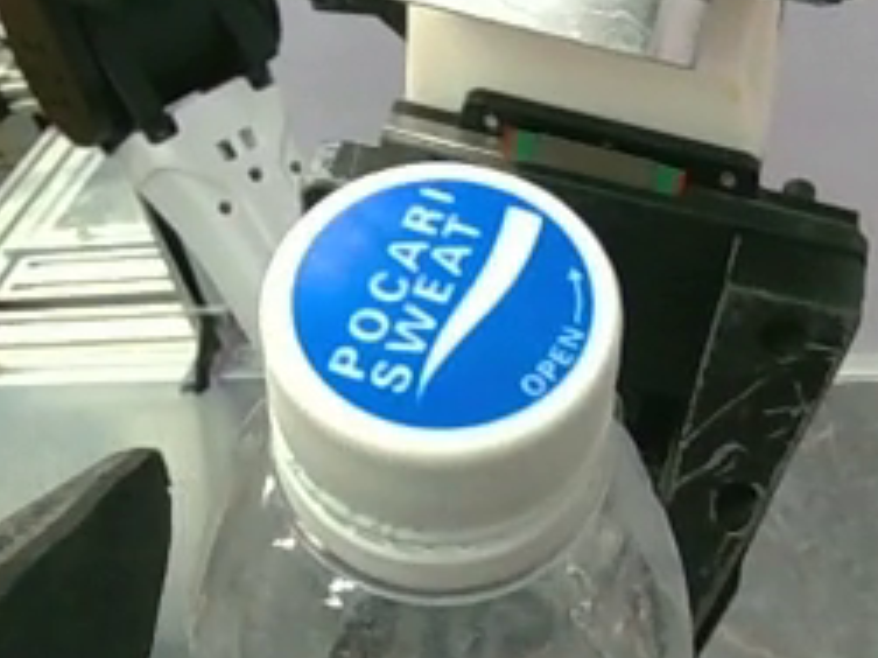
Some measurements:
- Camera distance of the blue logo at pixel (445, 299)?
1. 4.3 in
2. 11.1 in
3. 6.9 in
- 1.
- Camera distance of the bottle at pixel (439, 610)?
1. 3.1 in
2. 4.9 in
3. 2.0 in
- 2.
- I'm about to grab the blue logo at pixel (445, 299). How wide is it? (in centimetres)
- 2.4 cm
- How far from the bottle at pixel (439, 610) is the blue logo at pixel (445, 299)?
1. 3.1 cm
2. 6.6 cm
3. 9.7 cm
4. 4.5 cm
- 1.
